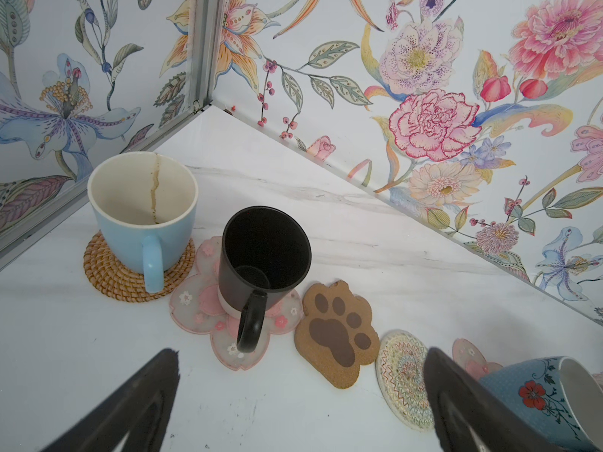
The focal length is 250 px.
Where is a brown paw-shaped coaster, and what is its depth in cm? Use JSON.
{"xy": [336, 336], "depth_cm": 32.4}
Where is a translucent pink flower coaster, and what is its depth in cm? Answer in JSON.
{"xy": [200, 316], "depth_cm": 27.9}
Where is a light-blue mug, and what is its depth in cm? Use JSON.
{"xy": [143, 187], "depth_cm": 26.4}
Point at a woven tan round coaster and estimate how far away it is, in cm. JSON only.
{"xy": [112, 278], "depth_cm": 26.6}
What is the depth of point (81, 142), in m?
0.343
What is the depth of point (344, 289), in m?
0.371
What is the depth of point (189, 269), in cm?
30.4
